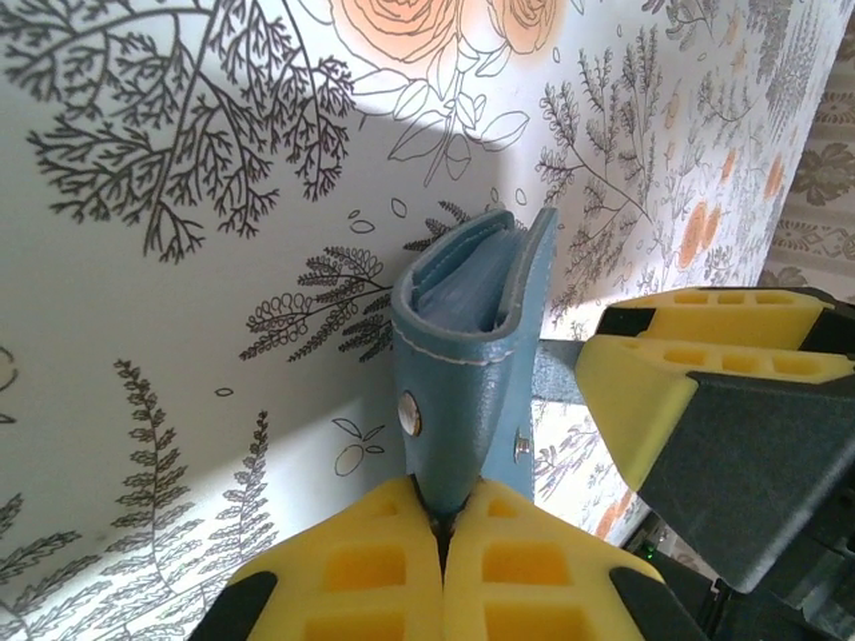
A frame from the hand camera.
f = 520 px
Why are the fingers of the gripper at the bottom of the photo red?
They aren't red; they're yellow.
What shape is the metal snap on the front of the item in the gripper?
The metal snap is round.
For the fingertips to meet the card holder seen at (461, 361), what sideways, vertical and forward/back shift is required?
2 mm right / 37 mm up / 9 mm back
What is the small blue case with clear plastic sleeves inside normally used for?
It is normally used for holding and protecting cards.
